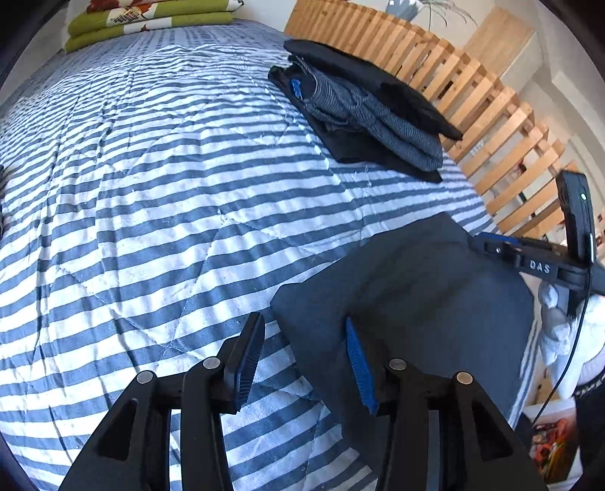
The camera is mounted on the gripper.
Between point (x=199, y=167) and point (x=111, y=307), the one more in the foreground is point (x=111, y=307).
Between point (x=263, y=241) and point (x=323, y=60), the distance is 23.6 cm.
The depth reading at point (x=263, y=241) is 17.6 cm.
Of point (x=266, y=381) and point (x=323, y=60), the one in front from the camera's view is point (x=266, y=381).
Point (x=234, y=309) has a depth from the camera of 14.4 cm.
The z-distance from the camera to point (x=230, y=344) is 9.1 cm.
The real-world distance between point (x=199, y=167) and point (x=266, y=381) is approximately 18.2 cm.
